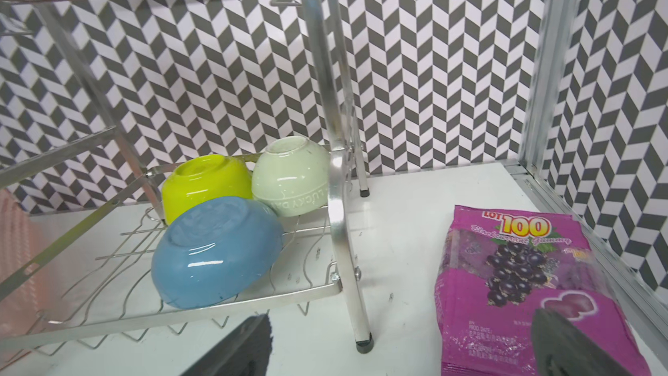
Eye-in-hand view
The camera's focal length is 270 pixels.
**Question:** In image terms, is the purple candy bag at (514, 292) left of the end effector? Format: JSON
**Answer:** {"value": false}

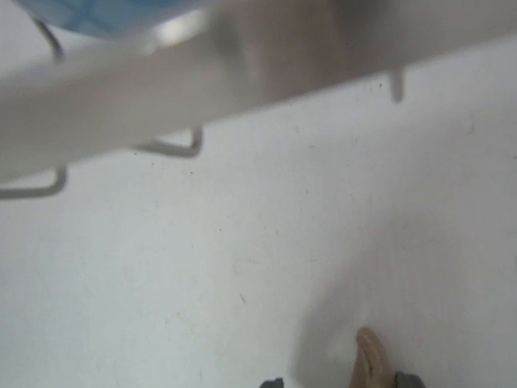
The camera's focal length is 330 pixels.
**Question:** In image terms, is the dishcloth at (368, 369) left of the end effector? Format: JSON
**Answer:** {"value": false}

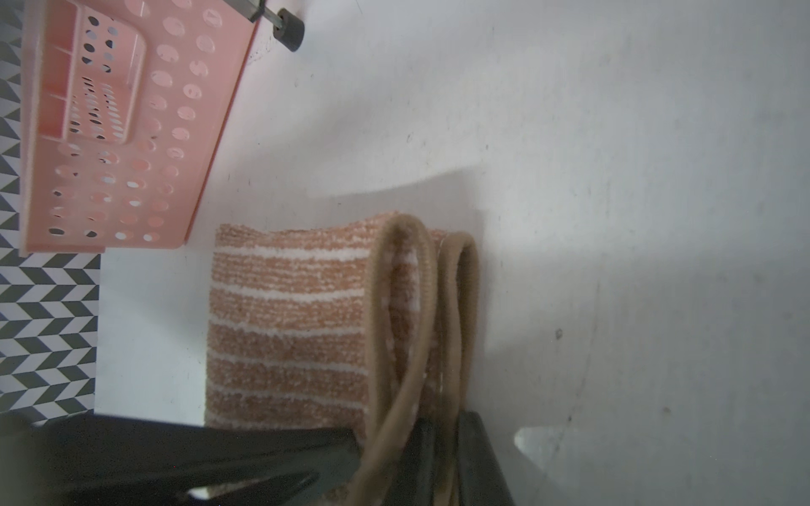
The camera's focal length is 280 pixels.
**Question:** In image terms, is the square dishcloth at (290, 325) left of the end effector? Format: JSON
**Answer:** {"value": true}

